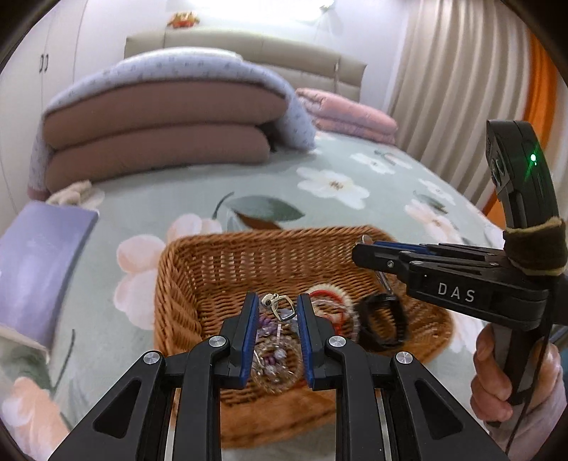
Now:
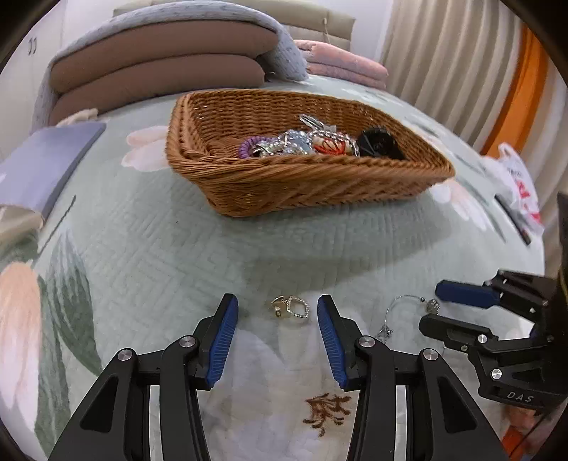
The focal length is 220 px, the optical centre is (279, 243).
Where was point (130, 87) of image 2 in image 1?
[125, 159]
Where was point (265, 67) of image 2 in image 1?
[271, 134]
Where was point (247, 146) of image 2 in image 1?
hidden
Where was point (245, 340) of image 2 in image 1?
out of view
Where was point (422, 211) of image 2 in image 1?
hidden
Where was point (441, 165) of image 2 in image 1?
[442, 322]
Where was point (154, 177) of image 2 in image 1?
[149, 339]
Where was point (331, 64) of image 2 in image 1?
[341, 119]
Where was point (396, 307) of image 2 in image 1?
out of view
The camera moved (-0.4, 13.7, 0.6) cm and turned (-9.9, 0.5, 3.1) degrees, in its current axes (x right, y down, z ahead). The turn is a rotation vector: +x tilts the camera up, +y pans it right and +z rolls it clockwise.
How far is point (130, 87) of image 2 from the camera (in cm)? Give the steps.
Match in image 1: (125, 159)
Lens distortion: too large to triangulate
Estimated depth ≈ 32.3 cm
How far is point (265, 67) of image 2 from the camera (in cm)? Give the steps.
Match in image 1: (271, 134)
Lens distortion: too large to triangulate
Estimated depth ≈ 54.9 cm
